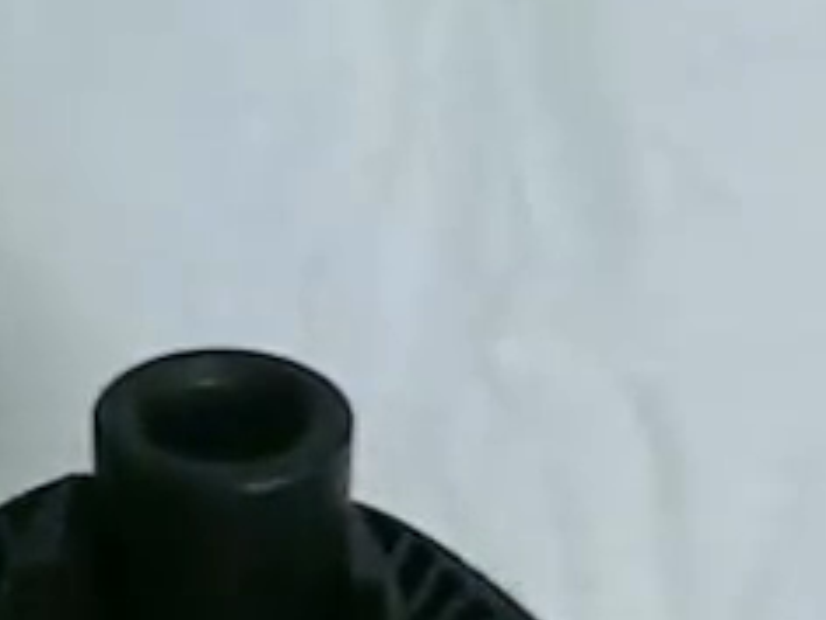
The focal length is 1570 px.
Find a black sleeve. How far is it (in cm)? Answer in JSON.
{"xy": [222, 492], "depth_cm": 12.0}
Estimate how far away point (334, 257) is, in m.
0.18
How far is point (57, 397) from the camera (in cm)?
17.9
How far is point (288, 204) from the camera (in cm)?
18.0
